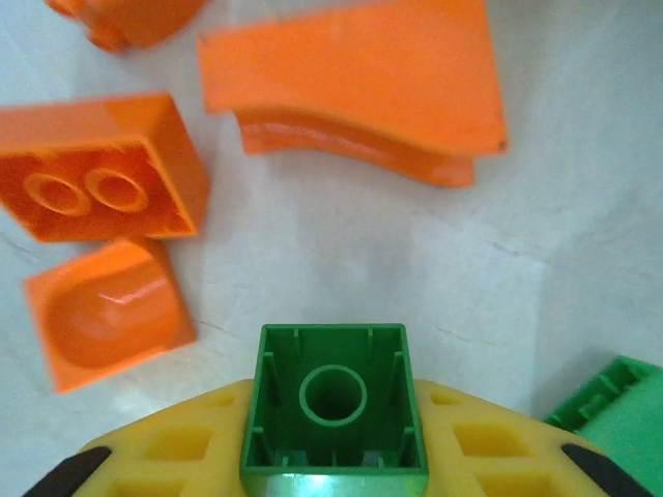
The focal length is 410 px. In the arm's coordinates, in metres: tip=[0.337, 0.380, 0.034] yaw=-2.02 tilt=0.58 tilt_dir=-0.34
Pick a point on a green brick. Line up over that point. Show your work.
Green brick: pixel (334, 399)
Going straight down, the gripper lands at: (333, 403)
Offset right in the picture: about 0.000 m
Offset up in the picture: about 0.001 m
Picture right, in the arm's axes = (cos(yaw), sin(yaw)) = (cos(-2.02), sin(-2.02)) = (-0.434, -0.901)
Picture up, in the arm's axes = (-sin(yaw), cos(yaw)) = (0.901, -0.434)
Move = offset right * picture right + offset up * picture up = 0.000 * (-0.434, -0.901) + 0.001 * (0.901, -0.434) = (0.001, 0.000) m
Goal = tip + move = (0.337, 0.380) + (0.001, 0.000) = (0.338, 0.380) m
Length of the move = sqrt(0.001^2 + 0.000^2) = 0.001 m
Lined up to begin with (within 0.02 m)? 0.001 < 0.02, so yes
